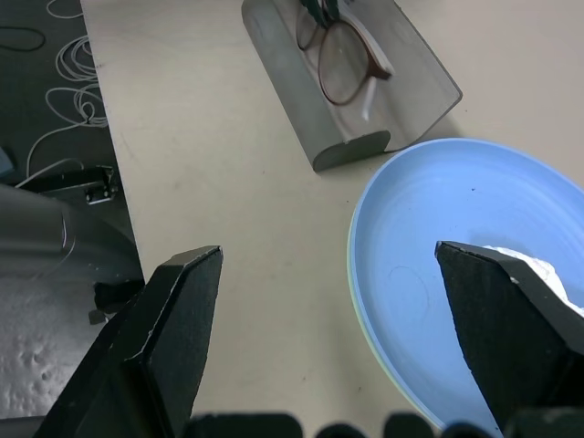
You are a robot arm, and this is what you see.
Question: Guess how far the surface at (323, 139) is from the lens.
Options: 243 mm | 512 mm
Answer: 243 mm

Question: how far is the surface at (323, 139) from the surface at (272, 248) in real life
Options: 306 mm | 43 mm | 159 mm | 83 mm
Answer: 83 mm

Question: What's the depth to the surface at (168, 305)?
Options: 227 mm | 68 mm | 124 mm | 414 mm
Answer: 68 mm

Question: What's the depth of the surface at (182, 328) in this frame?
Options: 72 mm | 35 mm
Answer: 72 mm

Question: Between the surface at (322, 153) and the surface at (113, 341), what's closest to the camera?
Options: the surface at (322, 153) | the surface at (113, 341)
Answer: the surface at (113, 341)

